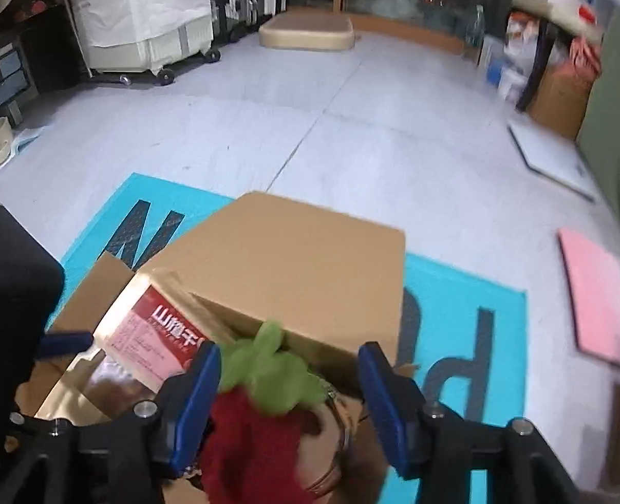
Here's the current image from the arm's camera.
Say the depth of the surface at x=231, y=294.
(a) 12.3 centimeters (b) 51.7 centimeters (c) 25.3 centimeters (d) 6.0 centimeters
(c)

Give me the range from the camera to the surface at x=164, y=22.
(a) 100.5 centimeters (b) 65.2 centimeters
(b)

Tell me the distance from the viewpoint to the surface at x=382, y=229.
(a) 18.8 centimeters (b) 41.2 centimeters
(b)

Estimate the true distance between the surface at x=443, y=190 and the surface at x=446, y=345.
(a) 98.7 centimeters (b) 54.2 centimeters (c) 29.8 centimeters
(c)

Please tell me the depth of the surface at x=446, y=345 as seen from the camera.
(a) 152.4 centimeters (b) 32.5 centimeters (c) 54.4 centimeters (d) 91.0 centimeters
(b)

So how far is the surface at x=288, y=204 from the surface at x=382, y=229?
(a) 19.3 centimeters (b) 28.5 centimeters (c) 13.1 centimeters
(c)

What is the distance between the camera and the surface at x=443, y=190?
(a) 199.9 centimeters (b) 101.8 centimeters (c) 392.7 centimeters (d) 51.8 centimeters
(d)

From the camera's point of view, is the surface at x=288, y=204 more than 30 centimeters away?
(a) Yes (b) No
(a)

